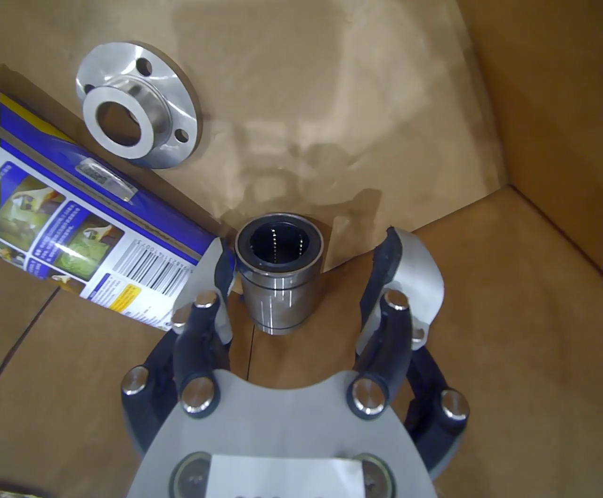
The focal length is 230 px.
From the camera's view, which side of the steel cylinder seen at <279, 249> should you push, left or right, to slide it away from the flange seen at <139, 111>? Left.
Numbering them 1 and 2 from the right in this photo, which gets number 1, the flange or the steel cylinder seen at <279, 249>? The steel cylinder.
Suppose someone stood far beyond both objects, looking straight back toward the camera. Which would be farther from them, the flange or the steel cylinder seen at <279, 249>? The flange.
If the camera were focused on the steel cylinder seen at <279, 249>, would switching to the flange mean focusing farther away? No.
